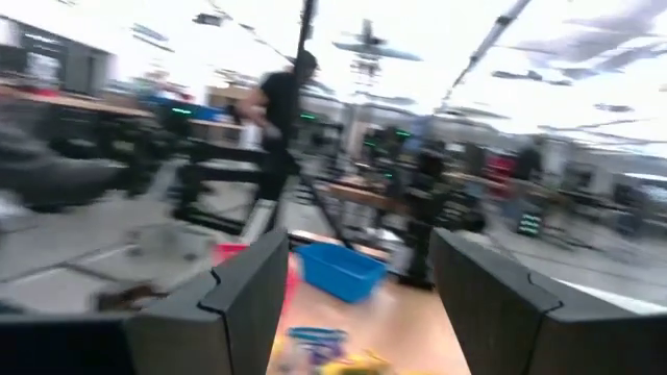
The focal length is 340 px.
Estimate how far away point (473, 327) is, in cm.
8.1
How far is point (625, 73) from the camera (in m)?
3.779
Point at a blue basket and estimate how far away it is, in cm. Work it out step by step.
Position in the image: (341, 271)
Edge pixels: (297, 253), (373, 286)
Span in the image = sqrt((373 - 297)^2 + (286 - 253)^2) = 83 px
Actual span: about 16.0 cm
Depth = focal length * actual span / span in the image = 340 * 16.0 / 83 = 65.5 cm
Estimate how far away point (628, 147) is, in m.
4.259
